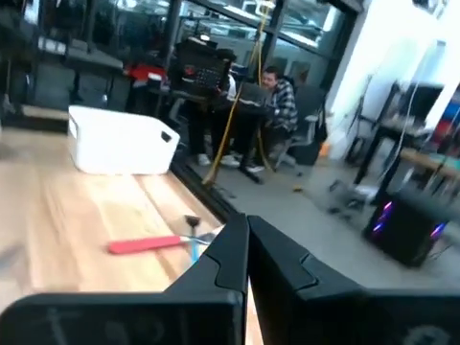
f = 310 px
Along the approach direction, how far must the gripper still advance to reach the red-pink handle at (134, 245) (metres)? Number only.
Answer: 0.232
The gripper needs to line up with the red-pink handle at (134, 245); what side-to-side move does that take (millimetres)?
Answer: left by 117
